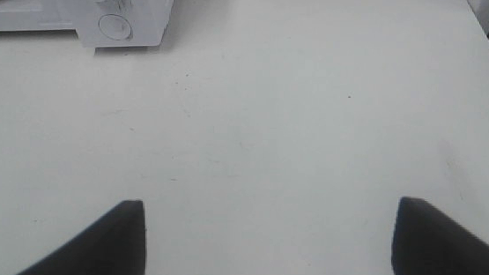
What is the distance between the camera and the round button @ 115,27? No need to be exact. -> 50 centimetres
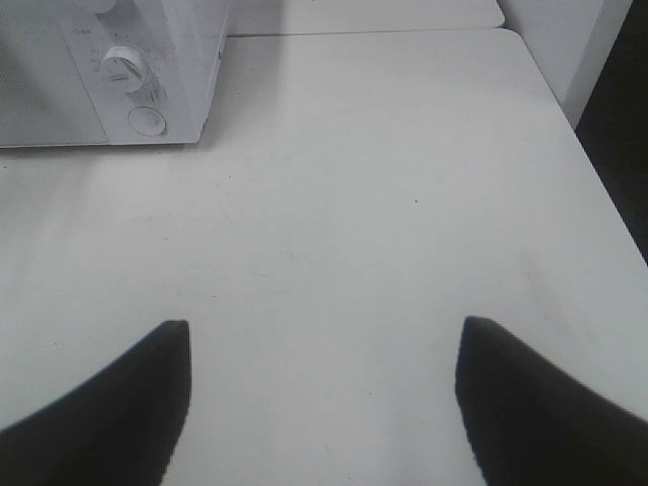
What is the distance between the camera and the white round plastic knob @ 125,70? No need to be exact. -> 44 centimetres
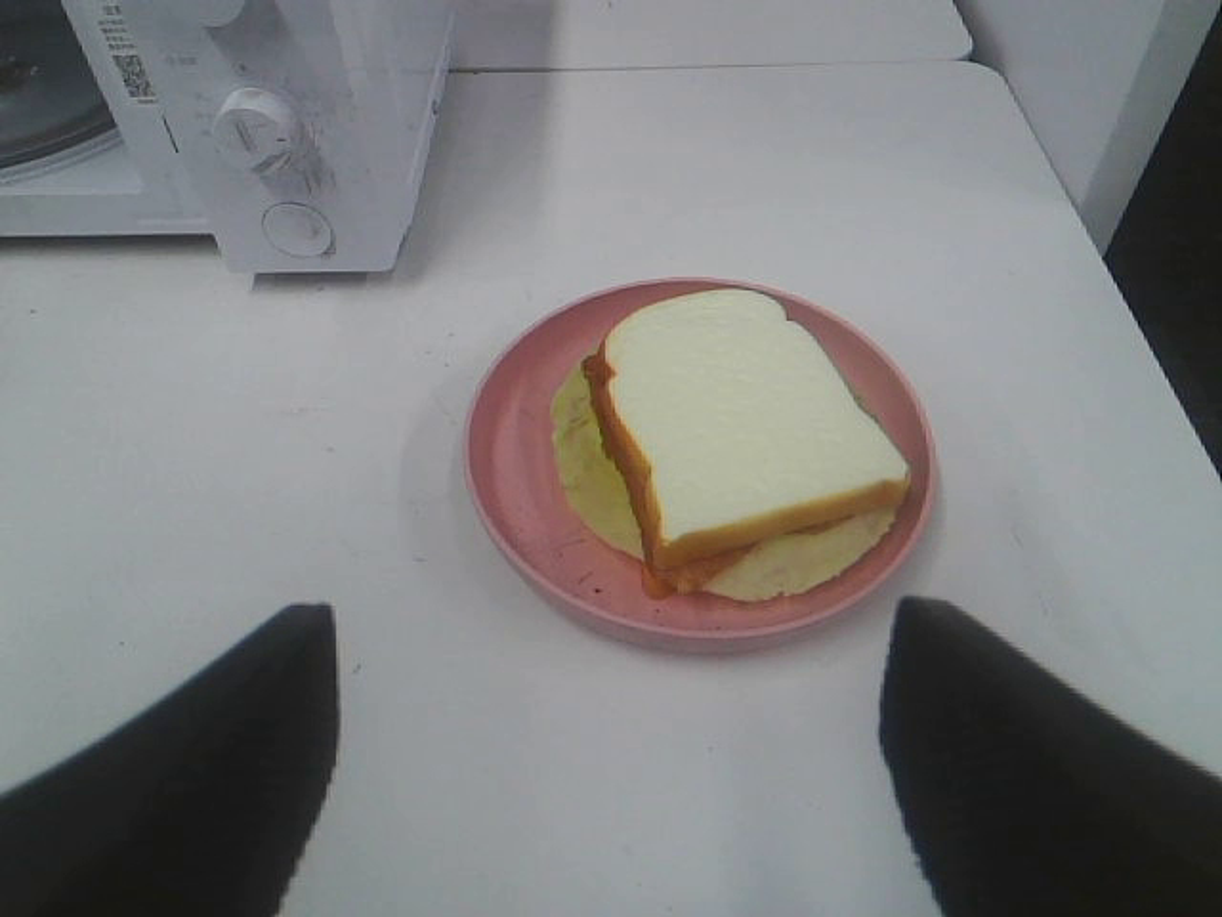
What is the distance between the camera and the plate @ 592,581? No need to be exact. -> 41 centimetres
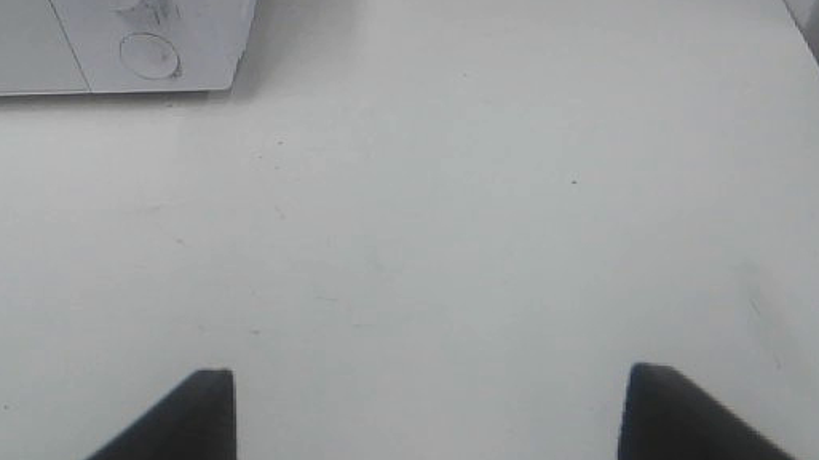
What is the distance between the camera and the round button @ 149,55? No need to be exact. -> 50 centimetres
